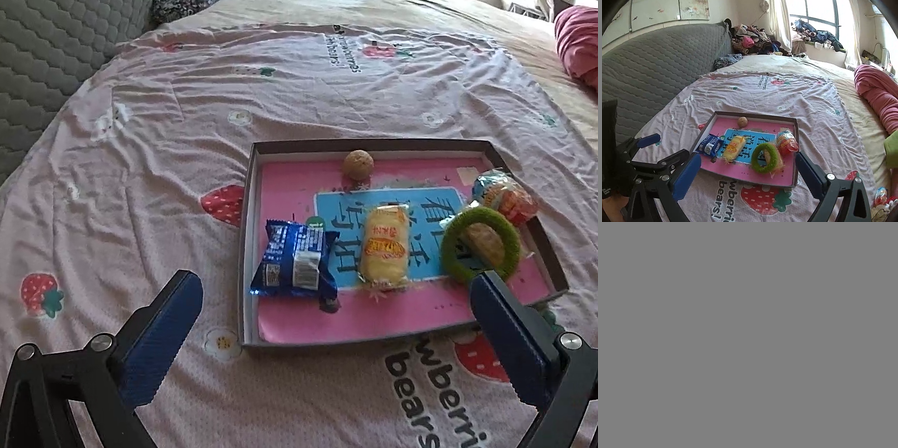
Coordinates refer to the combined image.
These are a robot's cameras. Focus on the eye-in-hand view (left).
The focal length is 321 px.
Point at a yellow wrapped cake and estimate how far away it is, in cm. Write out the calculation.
Location: (386, 245)
Edge pixels: (362, 246), (409, 247)
Apparent span = sqrt((409 - 362)**2 + (247 - 246)**2) = 47 px
Physical span ~ 4.2 cm
Distance = focal length * physical span / apparent span = 321 * 4.2 / 47 = 28.7 cm
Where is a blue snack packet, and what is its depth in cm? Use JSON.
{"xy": [294, 259], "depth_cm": 26.3}
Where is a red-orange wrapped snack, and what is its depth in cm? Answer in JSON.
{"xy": [505, 194], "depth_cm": 30.4}
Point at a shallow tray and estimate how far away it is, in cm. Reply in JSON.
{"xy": [246, 218], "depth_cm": 29.3}
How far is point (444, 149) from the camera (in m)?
0.40
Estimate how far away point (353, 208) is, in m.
0.34
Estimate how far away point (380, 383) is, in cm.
22.2
